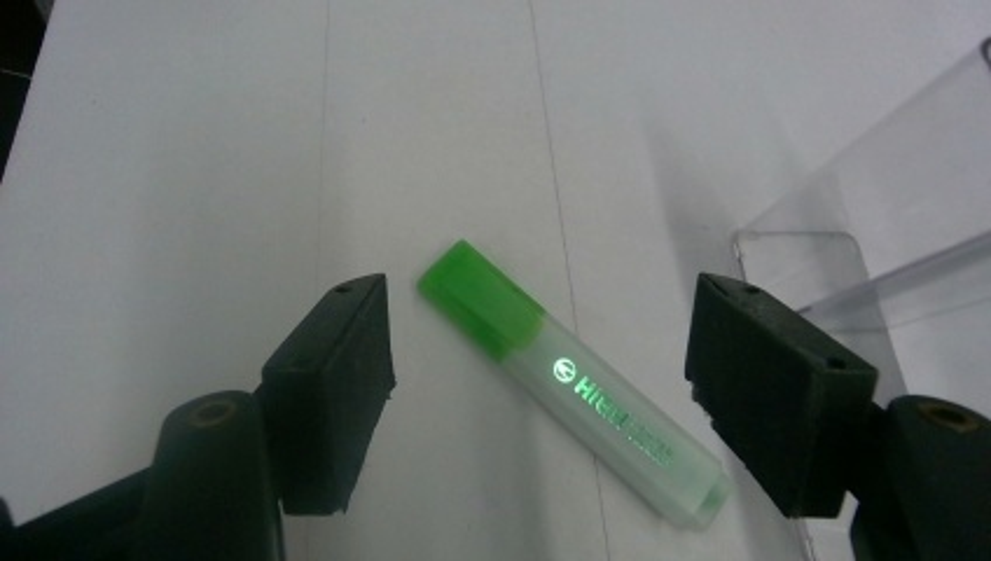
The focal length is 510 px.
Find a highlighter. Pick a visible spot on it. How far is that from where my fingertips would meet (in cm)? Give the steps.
Where the fingertips would meet: at (534, 309), depth ~ 11.2 cm
Highlighter: at (573, 389), depth ~ 16.3 cm
Ahead = object depth - fingertip depth = 16.3 - 11.2 = 5.1 cm
Right of the fingertips ~ 1.7 cm
Down from the fingertips ~ 2.9 cm
Distance = sqrt(ahead**2 + right**2 + down**2) = sqrt(5.1**2 + 1.7**2 + 2.9**2) = 6.1 cm
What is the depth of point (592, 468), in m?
0.168
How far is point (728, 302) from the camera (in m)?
0.088
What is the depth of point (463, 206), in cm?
19.4
